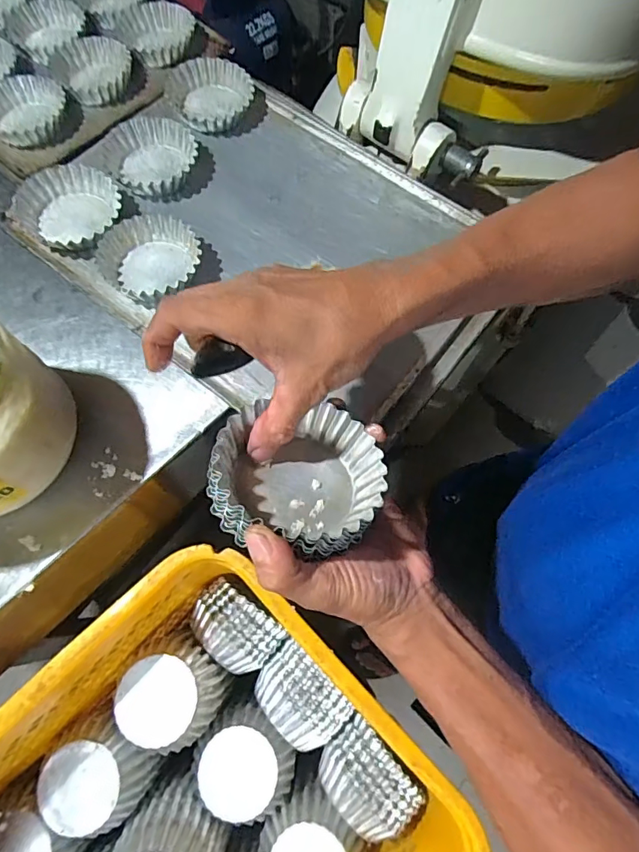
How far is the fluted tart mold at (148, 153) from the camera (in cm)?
52.9
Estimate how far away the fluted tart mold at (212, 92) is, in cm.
56.4
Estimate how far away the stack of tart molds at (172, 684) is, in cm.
46.5
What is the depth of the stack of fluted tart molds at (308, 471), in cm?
29.5
